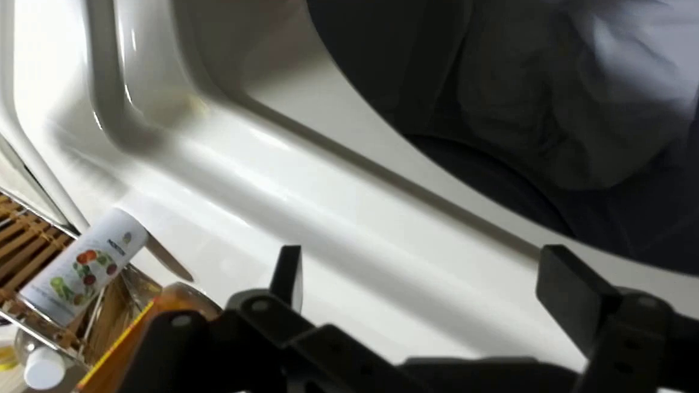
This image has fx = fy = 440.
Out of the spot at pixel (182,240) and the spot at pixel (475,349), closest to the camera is the spot at pixel (475,349).
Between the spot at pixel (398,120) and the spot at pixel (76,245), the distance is 71.5 cm.
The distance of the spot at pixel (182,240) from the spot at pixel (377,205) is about 16.9 cm.
